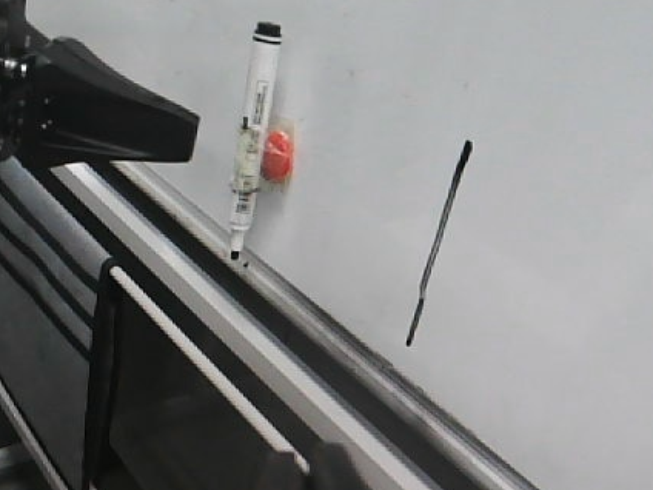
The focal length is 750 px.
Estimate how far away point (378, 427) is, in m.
0.41
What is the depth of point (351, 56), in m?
0.38
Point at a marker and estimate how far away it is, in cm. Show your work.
Pixel: (267, 39)
Edges: (234, 259), (269, 23)
Apparent size = √((269 - 234)² + (259 - 23)²) = 239 px
True size ≈ 13.8 cm
Distance = focal length · true size / apparent size = 750 · 13.8 / 239 = 43.3 cm
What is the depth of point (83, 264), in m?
0.67
